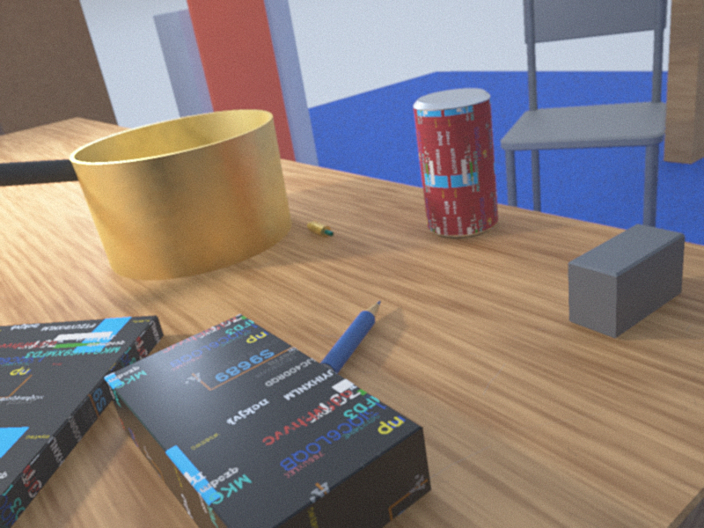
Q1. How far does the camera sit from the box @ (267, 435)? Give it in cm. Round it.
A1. Around 29 centimeters.

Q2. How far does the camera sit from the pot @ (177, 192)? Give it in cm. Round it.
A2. Around 55 centimeters.

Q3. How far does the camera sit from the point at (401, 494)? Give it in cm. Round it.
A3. Around 28 centimeters.

